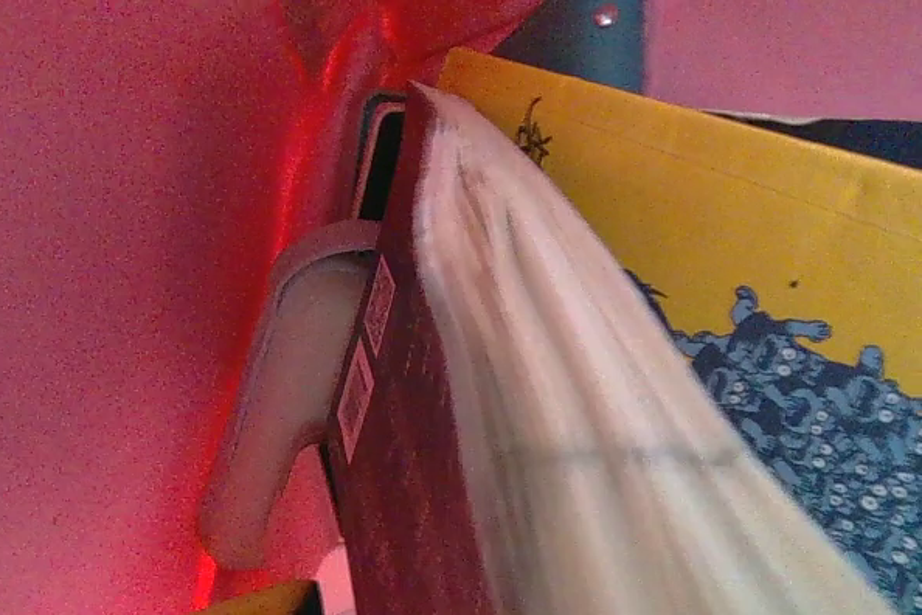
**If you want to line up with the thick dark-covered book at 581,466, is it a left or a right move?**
right

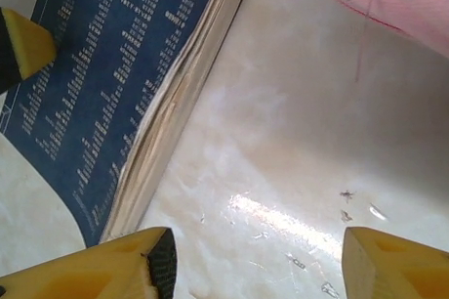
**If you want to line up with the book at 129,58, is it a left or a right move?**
left

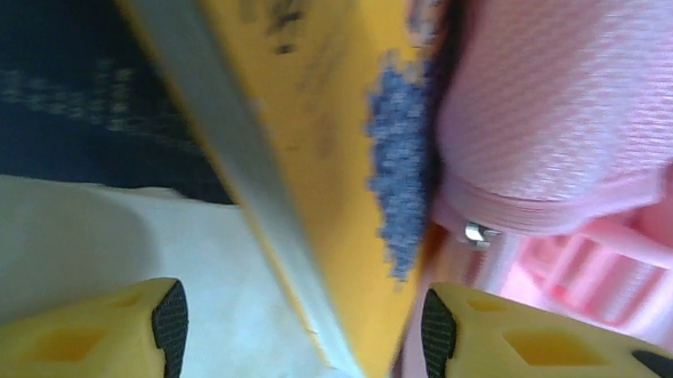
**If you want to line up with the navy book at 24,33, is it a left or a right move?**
left

